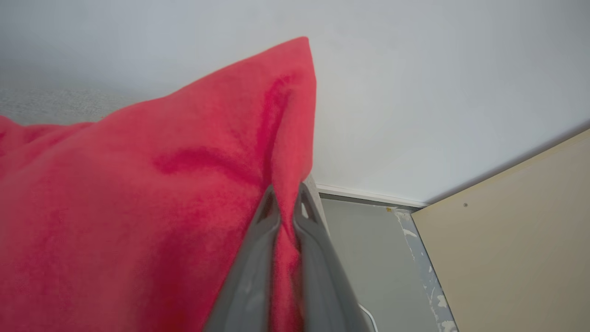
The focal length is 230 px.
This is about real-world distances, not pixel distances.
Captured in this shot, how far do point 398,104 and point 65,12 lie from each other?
485 millimetres

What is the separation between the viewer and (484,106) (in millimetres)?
446

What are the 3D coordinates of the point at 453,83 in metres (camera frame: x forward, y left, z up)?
(0.392, -0.276, 0.174)

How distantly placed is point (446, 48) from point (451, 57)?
0.023 meters

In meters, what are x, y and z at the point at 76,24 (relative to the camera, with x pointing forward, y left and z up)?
(0.247, 0.257, 0.184)

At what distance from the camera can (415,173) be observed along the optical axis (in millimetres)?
620

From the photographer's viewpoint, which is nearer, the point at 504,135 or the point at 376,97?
the point at 376,97

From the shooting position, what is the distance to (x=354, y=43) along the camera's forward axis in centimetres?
31.6

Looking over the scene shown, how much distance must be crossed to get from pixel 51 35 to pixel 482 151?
0.844m

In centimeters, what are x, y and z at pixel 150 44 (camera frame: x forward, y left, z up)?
(27.8, 18.4, 17.4)

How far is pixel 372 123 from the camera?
1.455 ft

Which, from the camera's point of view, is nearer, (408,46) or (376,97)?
(408,46)

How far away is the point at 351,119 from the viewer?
42.8 cm

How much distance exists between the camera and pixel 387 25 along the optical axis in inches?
11.88

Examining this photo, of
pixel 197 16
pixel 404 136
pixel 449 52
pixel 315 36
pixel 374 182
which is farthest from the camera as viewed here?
pixel 374 182

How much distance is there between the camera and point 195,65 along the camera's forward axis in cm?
30.8

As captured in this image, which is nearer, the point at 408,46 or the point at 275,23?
the point at 275,23

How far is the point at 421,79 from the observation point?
377 millimetres

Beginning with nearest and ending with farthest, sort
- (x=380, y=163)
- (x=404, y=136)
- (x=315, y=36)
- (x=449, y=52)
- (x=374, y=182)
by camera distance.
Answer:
(x=315, y=36) < (x=449, y=52) < (x=404, y=136) < (x=380, y=163) < (x=374, y=182)

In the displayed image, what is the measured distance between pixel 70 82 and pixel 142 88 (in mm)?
92

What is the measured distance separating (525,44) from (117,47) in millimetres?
603

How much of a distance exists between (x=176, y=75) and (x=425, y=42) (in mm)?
363

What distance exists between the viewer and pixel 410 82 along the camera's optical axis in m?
0.380
